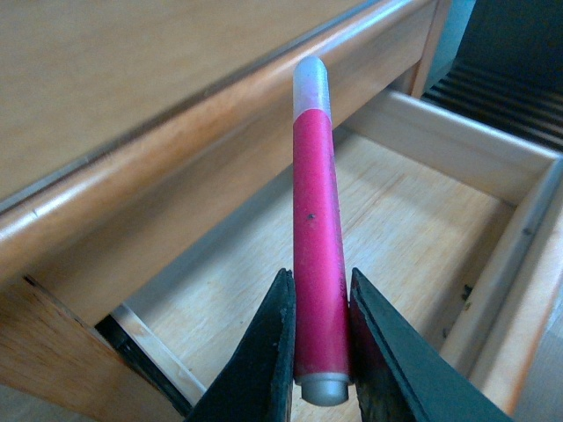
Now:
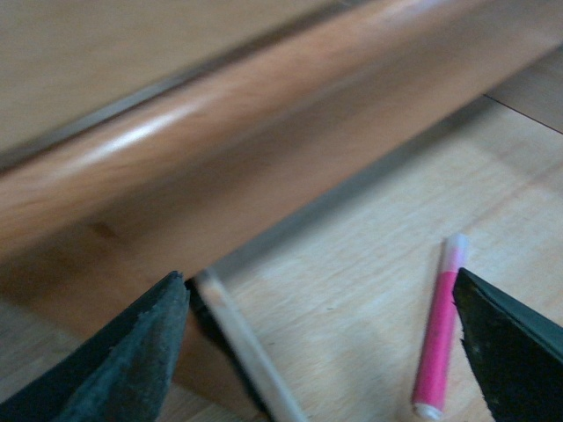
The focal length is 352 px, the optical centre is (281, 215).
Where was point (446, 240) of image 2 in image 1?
hidden
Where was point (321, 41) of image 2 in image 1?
[188, 123]
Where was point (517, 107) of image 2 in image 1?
[367, 135]
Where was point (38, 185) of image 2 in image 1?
out of view
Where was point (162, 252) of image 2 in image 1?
[84, 292]
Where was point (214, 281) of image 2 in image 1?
[132, 315]
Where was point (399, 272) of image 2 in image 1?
hidden
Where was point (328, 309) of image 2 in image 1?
[240, 323]
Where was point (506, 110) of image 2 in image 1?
[360, 138]
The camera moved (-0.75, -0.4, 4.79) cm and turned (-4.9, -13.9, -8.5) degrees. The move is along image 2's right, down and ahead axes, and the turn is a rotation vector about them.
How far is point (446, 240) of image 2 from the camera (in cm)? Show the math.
In image 1: hidden, so can't triangulate
Depth ~ 27.9 cm
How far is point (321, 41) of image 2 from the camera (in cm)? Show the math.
In image 1: (188, 123)
Lens distortion: small
Corrected for the turn = (188, 123) rotated by (4.9, 13.9, 8.5) degrees = (291, 87)
Disparity in y = 87 - 41 = 46 px
Pixels from centre = 87 - 215 = -128 px
Depth = (focal length * move down - pixels from centre * move ahead) / disparity = (352 * (-0.4) - (-128) * 4.79) / 46 = (-140.8 - (-613.12)) / 46 = 472.32 / 46 = 10.3 cm
